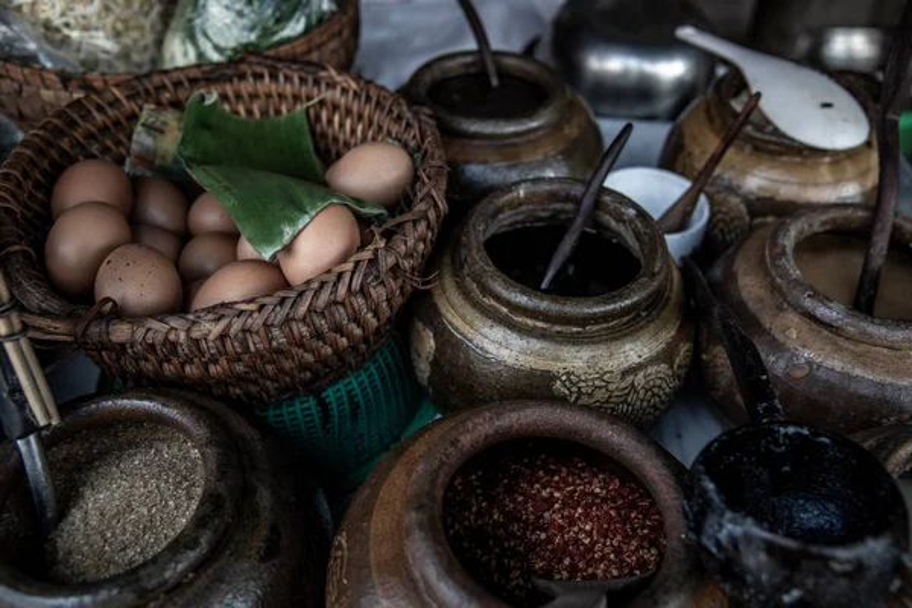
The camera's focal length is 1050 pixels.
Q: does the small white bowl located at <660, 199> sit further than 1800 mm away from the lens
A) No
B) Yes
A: A
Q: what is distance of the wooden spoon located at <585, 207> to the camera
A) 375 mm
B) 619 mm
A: B
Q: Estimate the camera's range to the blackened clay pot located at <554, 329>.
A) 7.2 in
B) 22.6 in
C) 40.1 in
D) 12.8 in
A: B
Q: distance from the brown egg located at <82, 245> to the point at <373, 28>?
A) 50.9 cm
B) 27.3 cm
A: A
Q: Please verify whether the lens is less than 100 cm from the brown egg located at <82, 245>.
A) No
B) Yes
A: B
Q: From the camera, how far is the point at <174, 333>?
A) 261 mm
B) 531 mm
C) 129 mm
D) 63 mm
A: B
